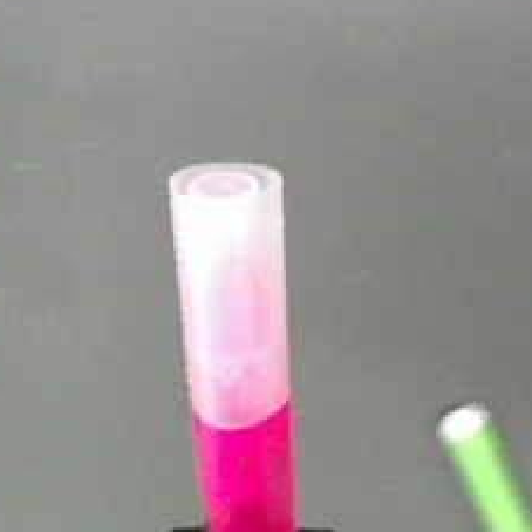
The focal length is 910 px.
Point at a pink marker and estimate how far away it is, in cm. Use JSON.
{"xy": [240, 458], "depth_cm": 13.4}
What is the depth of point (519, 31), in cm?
30.1
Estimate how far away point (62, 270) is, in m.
0.390
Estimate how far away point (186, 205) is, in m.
0.118
